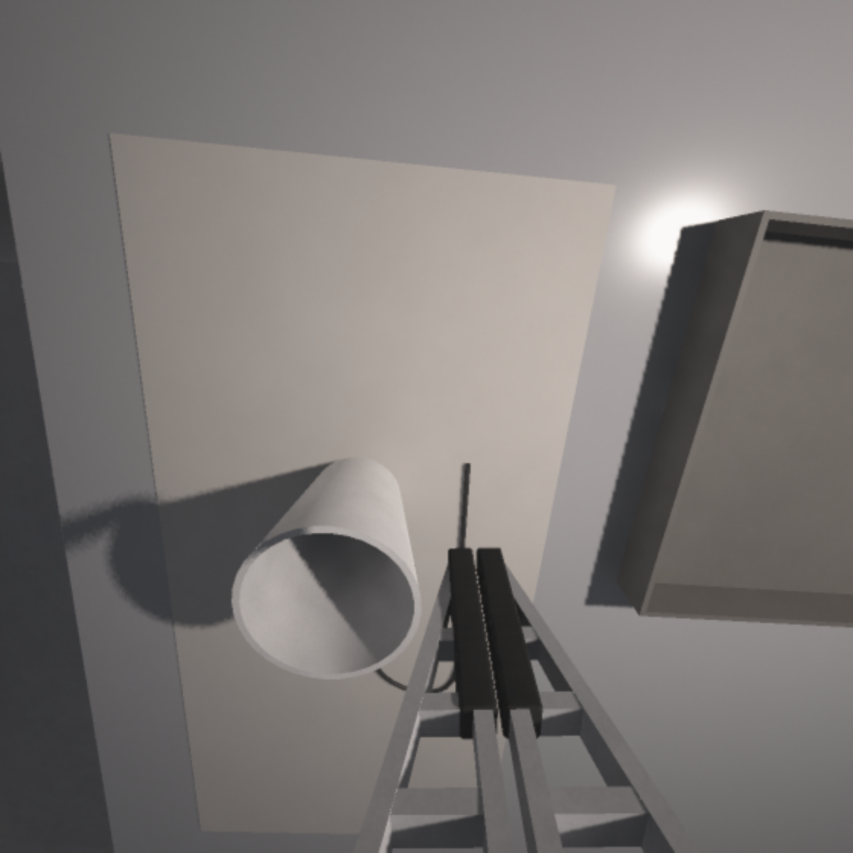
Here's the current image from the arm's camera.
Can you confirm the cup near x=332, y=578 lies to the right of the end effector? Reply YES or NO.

NO

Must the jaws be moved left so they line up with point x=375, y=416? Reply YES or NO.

YES

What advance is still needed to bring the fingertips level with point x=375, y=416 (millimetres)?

144 millimetres

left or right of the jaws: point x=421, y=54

Left

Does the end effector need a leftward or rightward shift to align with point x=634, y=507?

Right

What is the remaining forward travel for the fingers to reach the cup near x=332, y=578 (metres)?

0.101 metres

